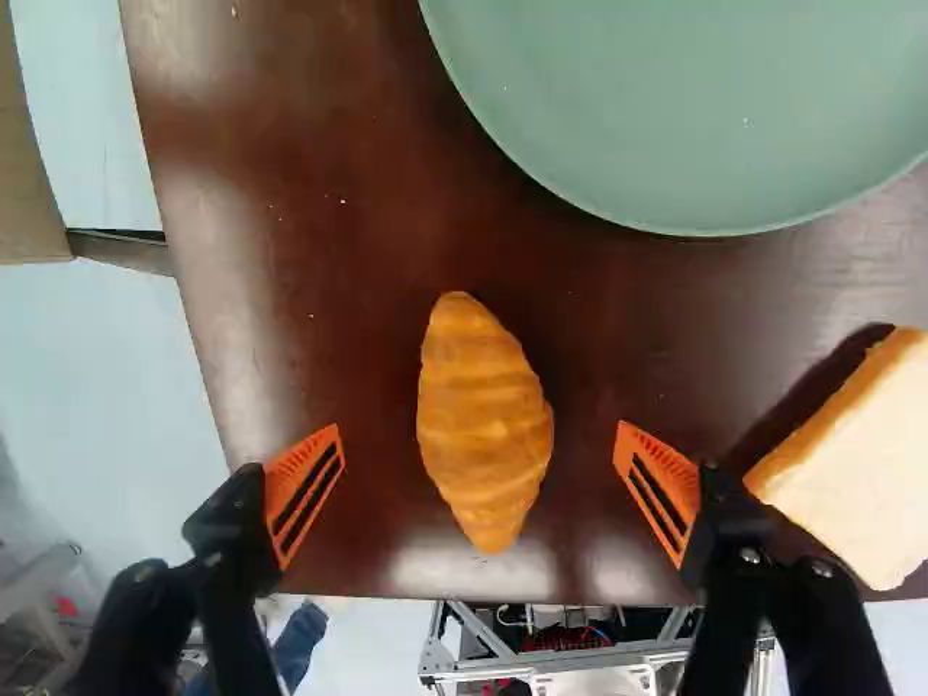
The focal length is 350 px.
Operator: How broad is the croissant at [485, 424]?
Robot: approximately 64 mm
